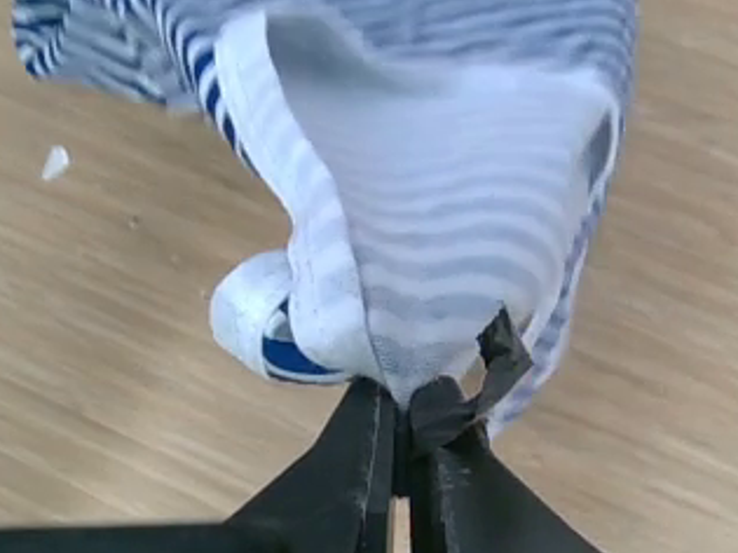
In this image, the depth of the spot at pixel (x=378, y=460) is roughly 4in.
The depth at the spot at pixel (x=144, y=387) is 15in.
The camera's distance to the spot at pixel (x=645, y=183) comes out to 14in.
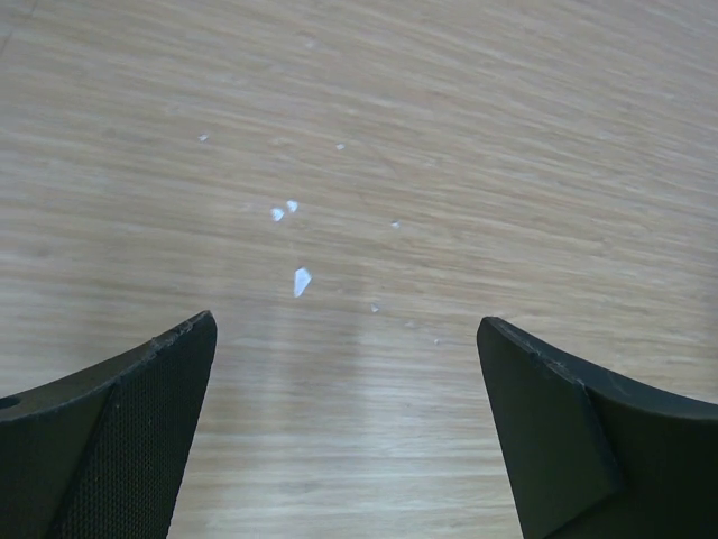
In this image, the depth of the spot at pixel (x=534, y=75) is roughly 14in.
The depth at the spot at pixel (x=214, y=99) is 10in.
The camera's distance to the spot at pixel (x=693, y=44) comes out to 17in.
